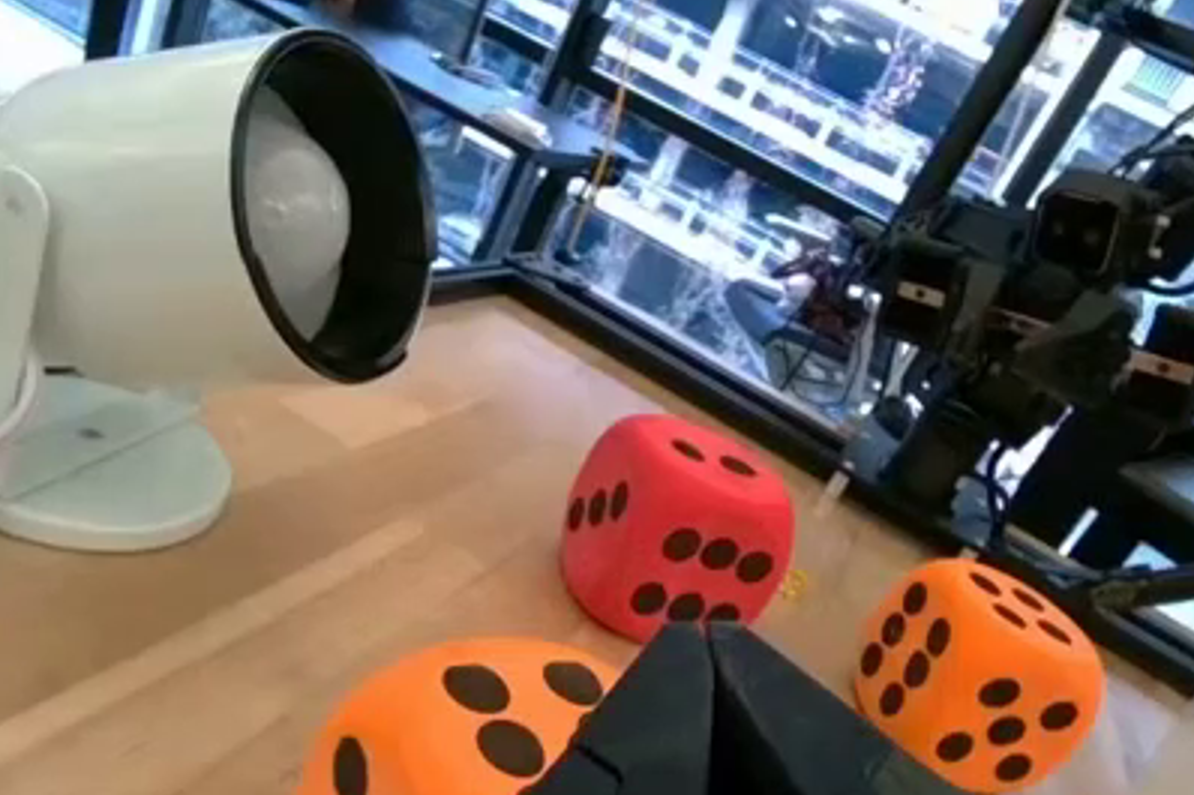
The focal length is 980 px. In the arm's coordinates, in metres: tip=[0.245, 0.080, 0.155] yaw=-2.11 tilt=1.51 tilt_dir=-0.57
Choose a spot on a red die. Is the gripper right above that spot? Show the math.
Red die: pixel (682, 511)
Going straight down, the gripper lands: below the picture
Gap right in the picture ≈ 0.074 m
Gap up in the picture ≈ 0.302 m
Picture right, in the arm's axes = (cos(yaw), sin(yaw)) = (cos(-2.11), sin(-2.11)) = (-0.513, -0.858)
Picture up, in the arm's axes = (-sin(yaw), cos(yaw)) = (0.858, -0.513)
Move = gap right * picture right + gap up * picture up = 0.074 * (-0.513, -0.858) + 0.302 * (0.858, -0.513) = (0.221, -0.218) m
Target = tip + move = (0.245, 0.080) + (0.221, -0.218) = (0.466, -0.138) m
Length of the move = sqrt(0.221^2 + (-0.218)^2) = 0.310 m
Lined up (within 0.02 m)? 0.310 >= 0.02, so no
